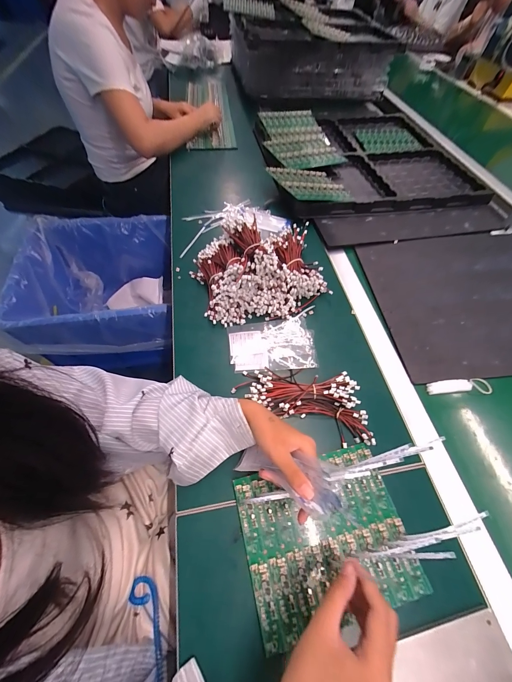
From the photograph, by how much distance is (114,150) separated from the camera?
79.8 cm

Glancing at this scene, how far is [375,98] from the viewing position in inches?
38.21

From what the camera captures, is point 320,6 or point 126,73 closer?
point 126,73

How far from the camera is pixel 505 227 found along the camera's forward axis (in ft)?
2.08

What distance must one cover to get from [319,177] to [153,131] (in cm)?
49.1

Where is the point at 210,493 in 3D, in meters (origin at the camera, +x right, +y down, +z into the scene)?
(-0.061, 0.204, 0.345)

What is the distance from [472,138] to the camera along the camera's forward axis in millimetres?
1182

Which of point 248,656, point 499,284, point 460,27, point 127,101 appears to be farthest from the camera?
point 460,27

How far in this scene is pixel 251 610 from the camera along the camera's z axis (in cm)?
28.9

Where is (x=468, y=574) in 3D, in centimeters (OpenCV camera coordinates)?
(25.8, 28.3, 31.3)

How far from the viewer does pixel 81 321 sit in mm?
653

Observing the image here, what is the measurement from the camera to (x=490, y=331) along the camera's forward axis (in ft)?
1.56

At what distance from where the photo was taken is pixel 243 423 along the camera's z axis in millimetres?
322

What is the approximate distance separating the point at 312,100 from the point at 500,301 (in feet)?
3.18

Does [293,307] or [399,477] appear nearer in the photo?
[399,477]

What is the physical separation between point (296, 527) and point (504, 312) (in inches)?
21.43

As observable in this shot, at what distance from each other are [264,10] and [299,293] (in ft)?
4.07

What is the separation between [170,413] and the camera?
1.116ft

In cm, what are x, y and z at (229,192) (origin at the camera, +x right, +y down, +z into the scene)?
(-7.3, -41.2, 71.8)

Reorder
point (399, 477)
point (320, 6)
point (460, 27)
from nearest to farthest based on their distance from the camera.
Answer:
point (399, 477), point (320, 6), point (460, 27)

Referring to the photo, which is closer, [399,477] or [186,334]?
[399,477]

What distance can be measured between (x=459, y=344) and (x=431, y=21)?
2439mm

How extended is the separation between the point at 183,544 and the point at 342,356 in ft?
1.22
